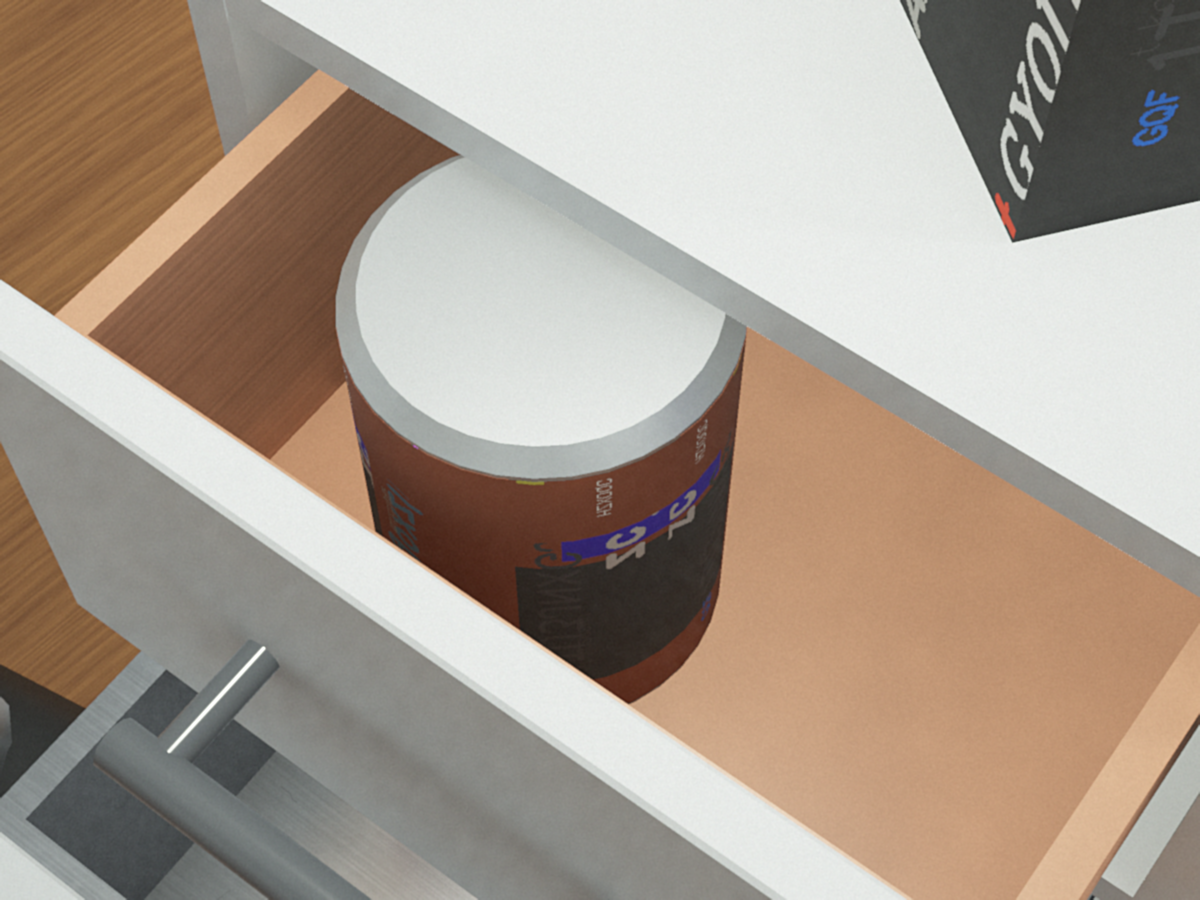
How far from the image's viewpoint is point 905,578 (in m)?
0.46

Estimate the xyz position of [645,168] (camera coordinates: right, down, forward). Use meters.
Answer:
(0.008, -0.050, 0.365)

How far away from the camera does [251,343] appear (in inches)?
17.40

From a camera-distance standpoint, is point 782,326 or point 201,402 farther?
point 201,402

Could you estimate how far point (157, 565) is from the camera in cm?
39.4

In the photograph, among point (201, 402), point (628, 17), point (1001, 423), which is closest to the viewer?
point (1001, 423)

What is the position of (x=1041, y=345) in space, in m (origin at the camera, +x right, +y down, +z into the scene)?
(0.074, -0.017, 0.346)

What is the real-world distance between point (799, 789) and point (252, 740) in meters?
0.18

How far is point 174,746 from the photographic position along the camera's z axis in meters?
0.38

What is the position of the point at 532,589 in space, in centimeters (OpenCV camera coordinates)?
(-1.3, 2.6, 38.8)

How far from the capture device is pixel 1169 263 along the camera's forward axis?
0.35 meters

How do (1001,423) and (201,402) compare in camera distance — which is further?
(201,402)

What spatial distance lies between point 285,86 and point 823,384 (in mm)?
145

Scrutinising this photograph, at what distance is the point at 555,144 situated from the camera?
1.208ft

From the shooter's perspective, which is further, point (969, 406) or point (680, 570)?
point (680, 570)

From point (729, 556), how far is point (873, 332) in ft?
0.42

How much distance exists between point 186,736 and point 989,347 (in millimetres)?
160

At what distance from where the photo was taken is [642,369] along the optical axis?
36.0 cm

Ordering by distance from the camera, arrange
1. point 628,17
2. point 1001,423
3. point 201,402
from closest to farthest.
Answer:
1. point 1001,423
2. point 628,17
3. point 201,402

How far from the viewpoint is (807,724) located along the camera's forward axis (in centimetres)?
44.4

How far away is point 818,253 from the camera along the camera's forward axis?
356 mm

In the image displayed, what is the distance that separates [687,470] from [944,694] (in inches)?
4.25

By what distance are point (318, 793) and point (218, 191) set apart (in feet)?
0.72
